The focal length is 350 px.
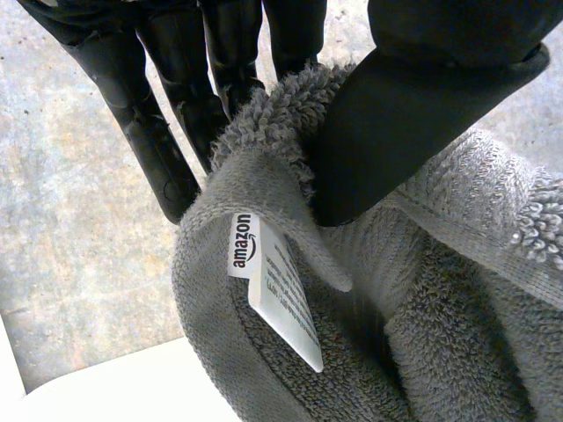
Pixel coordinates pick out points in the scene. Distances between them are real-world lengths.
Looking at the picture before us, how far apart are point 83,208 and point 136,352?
0.285 meters

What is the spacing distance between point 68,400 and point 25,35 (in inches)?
23.63

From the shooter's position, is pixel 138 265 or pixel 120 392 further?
pixel 138 265

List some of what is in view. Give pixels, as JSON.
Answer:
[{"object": "towel", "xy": [440, 308]}]

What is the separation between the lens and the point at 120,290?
25.21 inches

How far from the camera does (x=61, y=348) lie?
0.619 meters

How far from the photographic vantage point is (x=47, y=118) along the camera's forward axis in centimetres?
59.5

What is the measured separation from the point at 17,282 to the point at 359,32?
822 mm

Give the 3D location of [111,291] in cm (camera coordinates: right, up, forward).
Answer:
(-31.7, -14.4, 63.6)

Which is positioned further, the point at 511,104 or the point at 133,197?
the point at 511,104

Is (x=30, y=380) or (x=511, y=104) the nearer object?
(x=30, y=380)

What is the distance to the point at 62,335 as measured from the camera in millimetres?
619

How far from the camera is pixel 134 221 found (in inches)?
25.23

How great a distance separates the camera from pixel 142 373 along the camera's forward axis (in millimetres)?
560

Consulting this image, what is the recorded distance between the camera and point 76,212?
2.018 feet

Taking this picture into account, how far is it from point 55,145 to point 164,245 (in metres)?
0.256

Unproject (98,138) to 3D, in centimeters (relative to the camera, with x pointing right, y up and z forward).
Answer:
(-33.0, 13.6, 61.8)

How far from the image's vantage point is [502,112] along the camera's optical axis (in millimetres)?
837
